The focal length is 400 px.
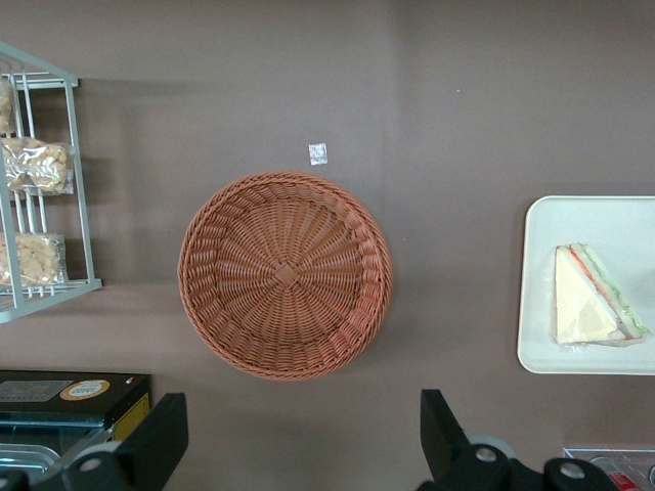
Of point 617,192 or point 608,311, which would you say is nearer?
point 608,311

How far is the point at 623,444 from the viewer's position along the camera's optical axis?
609mm

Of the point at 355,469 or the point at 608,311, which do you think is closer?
the point at 608,311

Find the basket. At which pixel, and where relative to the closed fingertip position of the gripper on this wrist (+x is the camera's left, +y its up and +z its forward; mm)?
[286, 275], offset (54, 17, 422)

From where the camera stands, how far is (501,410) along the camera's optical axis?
0.612 meters

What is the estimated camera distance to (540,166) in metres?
0.566

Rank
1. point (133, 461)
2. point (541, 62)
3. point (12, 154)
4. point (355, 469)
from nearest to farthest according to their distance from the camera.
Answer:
point (133, 461) → point (12, 154) → point (541, 62) → point (355, 469)

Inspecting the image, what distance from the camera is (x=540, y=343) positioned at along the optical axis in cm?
59.3

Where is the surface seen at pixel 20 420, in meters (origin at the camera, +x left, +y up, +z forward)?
(0.403, -0.221, 0.515)

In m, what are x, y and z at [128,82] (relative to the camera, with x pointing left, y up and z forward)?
(0.298, 0.249, 0.580)

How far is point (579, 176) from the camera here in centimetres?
56.5

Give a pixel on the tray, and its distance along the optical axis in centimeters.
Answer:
(537, 287), 58.3 centimeters

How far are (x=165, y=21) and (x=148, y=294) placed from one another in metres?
0.403

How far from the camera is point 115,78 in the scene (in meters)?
0.580

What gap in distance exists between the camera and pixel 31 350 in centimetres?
64.0

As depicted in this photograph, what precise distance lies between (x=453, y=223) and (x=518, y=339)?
7.91 inches

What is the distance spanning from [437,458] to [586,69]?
619 mm

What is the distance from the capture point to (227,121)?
0.580 m

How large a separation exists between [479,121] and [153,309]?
566mm
